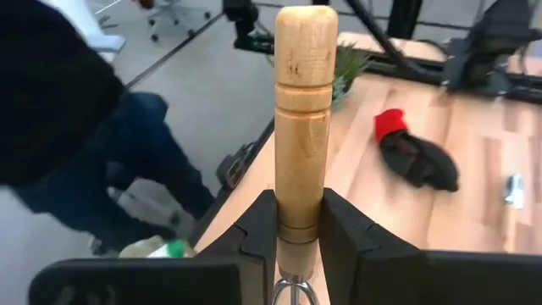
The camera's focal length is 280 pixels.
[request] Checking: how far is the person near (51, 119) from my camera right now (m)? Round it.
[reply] approx. 0.6 m
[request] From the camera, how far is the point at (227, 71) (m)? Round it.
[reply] approx. 2.3 m
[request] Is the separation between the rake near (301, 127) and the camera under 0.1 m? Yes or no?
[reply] yes
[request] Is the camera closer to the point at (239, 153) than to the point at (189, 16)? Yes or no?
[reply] yes
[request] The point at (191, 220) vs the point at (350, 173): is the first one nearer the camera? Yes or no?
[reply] no
